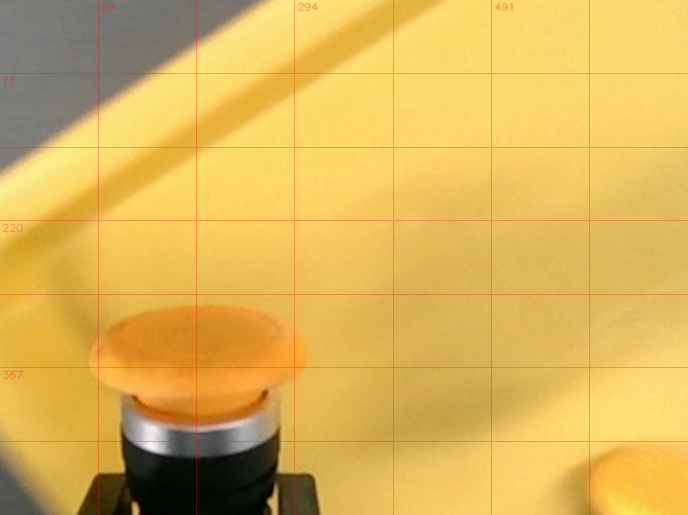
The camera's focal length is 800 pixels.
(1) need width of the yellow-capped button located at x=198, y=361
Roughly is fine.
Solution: 4 centimeters
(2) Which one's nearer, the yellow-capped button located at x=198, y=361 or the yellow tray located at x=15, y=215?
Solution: the yellow-capped button
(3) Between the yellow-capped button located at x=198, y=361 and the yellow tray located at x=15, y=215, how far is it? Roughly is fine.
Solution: 9 centimeters
